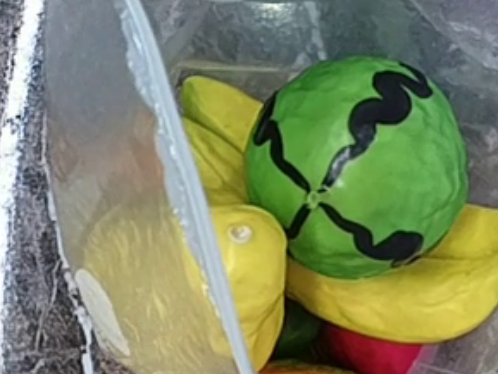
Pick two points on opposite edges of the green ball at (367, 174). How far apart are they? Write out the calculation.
Actual span ≈ 7.1 cm
Edges: (296, 79), (425, 252)
Apparent span = √((425 - 296)² + (252 - 79)²) = 216 px
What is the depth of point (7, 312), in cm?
29.6
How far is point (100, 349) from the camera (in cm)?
30.0
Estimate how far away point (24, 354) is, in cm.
29.3
